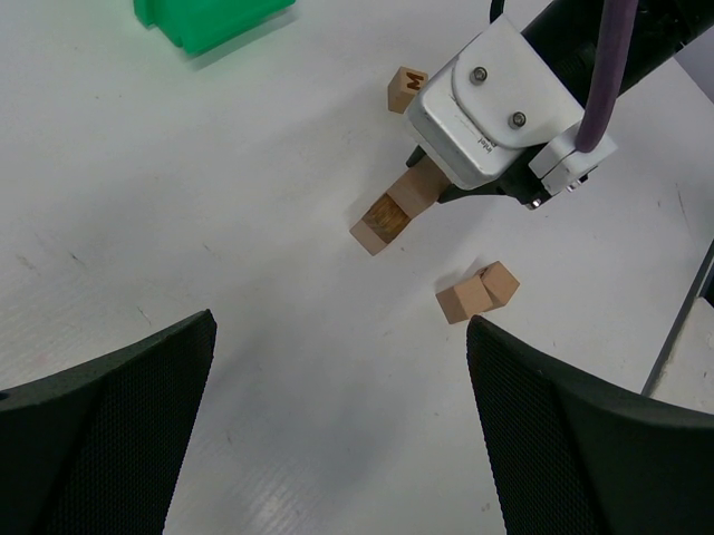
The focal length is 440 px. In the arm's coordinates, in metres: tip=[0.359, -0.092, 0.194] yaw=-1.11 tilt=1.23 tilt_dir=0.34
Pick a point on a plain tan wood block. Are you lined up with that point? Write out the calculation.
Plain tan wood block: at (422, 184)
Where the gripper would land if it went straight down: (262, 371)
Gap right in the image ≈ 0.089 m
Gap up in the image ≈ 0.125 m
Image right, in the arm's axes = (cos(yaw), sin(yaw)) = (cos(-1.11), sin(-1.11)) = (0.445, -0.896)
Image up, in the arm's axes = (-sin(yaw), cos(yaw)) = (0.896, 0.445)
Move = gap right × image right + gap up × image up = 0.089 × (0.445, -0.896) + 0.125 × (0.896, 0.445) = (0.152, -0.024) m
Target = tip + move = (0.359, -0.092) + (0.152, -0.024) = (0.511, -0.116) m
Distance to move = √(0.152² + (-0.024)²) = 0.154 m
Lined up (within 0.02 m)? 0.154 ≥ 0.02, so no
